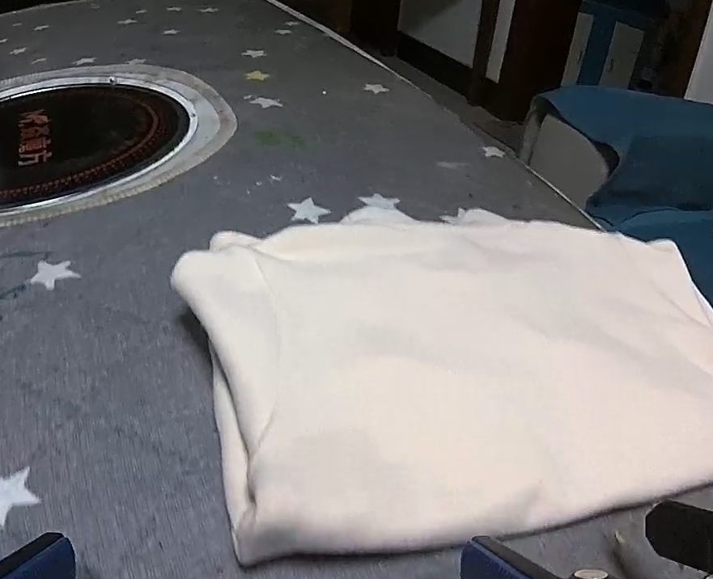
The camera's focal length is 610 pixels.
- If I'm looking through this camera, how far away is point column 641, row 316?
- 27.8 centimeters.
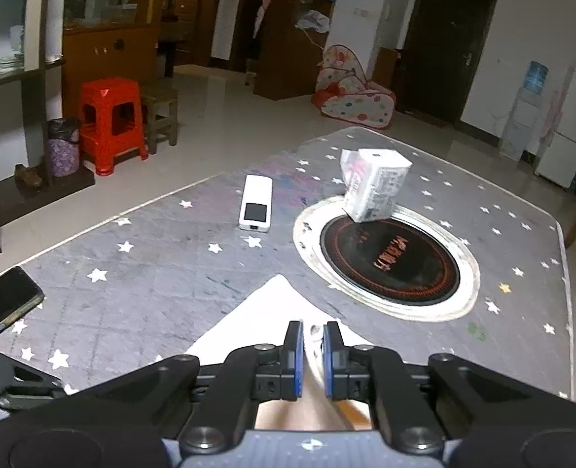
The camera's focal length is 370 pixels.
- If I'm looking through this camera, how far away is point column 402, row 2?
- 380.9 centimeters.
